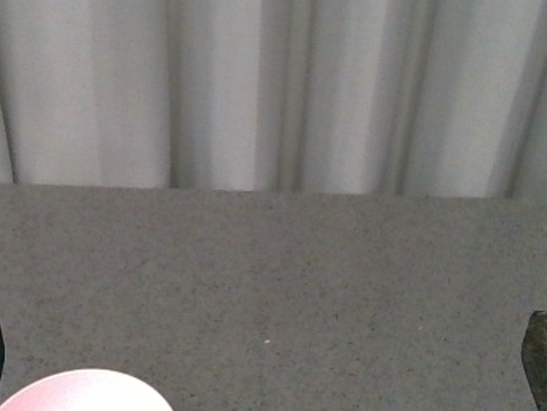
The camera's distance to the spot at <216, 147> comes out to 691mm.
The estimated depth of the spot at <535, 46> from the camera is 650mm.
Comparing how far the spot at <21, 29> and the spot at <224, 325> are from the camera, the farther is the spot at <21, 29>.
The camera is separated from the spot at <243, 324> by 525mm.
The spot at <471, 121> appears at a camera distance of 698mm.
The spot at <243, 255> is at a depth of 602mm.
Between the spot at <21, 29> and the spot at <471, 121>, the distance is 476mm.
